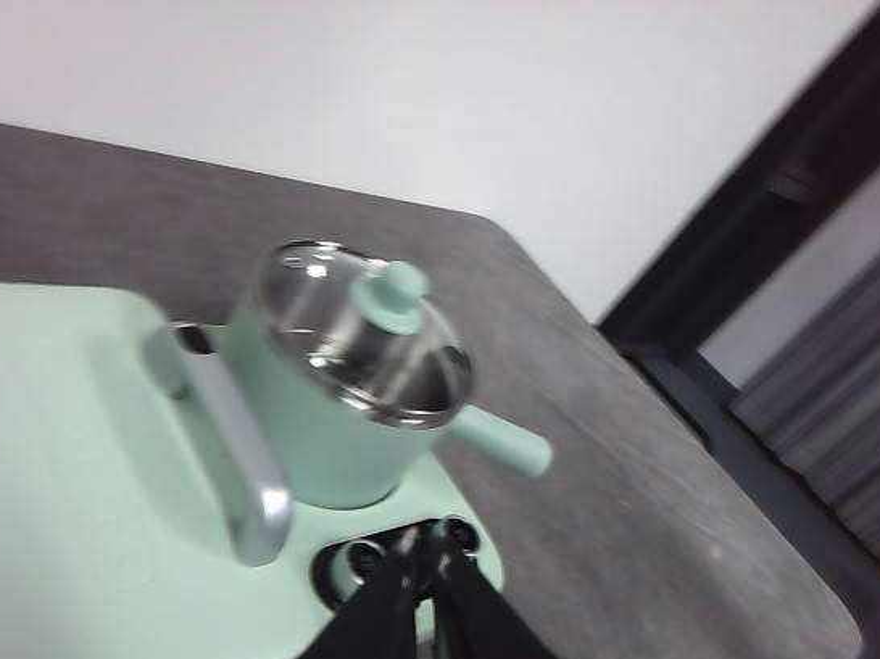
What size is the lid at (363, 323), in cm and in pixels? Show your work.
Real size ≈ 15.3 cm
Edges: (268, 260), (468, 393)
Size in the image = sqrt((468 - 268)^2 + (393 - 260)^2) = 240 px
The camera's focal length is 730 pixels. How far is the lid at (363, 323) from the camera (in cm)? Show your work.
Distance from the camera = focal length * real size / size in the image = 730 * 15.3 / 240 = 46.5 cm
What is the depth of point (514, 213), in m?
1.206
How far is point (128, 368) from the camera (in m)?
0.406
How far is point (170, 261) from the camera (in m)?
0.639
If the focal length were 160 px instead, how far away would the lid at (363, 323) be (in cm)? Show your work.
Distance from the camera = focal length * real size / size in the image = 160 * 15.3 / 240 = 10.2 cm
